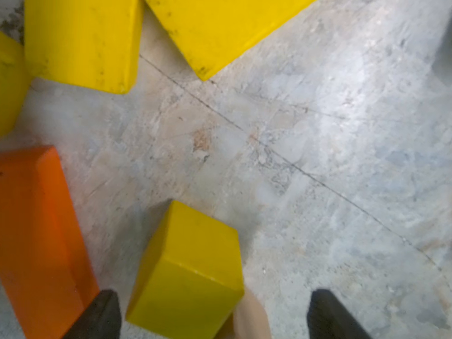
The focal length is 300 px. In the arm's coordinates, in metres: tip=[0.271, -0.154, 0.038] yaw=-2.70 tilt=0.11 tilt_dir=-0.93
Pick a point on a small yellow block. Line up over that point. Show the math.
Small yellow block: pixel (188, 274)
Spot straight below the gripper: (214, 297)
Error right in the image ≈ -0.007 m
Error up in the image ≈ 0.009 m
Image right, in the arm's axes = (cos(yaw), sin(yaw)) = (cos(-2.70), sin(-2.70)) = (-0.904, -0.427)
Image up, in the arm's axes = (-sin(yaw), cos(yaw)) = (0.427, -0.904)
Move = error right × image right + error up × image up = -0.007 × (-0.904, -0.427) + 0.009 × (0.427, -0.904) = (0.010, -0.005) m
Goal = tip + move = (0.271, -0.154) + (0.010, -0.005) = (0.281, -0.159) m
Distance to move = √(0.010² + (-0.005)²) = 0.011 m
Lined up before moving (within 0.02 m)? 0.011 < 0.02, so yes
